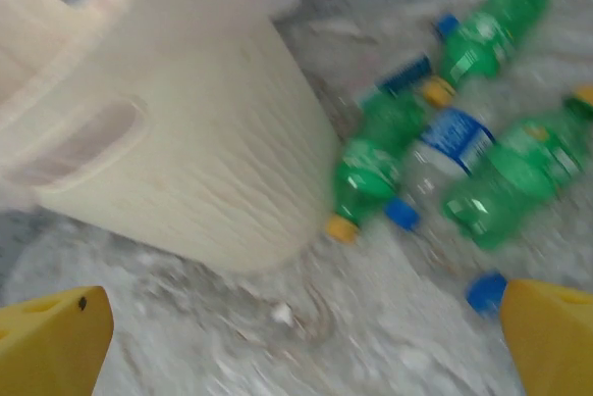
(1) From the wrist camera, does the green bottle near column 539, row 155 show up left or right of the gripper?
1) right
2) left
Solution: 1)
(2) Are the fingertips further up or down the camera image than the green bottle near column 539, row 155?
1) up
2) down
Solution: 2)
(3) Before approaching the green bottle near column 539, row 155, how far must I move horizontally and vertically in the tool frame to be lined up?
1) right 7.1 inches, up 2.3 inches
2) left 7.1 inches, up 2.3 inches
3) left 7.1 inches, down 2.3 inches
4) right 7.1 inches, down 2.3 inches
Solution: 4)
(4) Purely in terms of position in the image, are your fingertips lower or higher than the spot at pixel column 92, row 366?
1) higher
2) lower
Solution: 1)
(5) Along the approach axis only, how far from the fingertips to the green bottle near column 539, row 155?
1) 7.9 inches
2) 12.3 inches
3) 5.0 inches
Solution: 1)
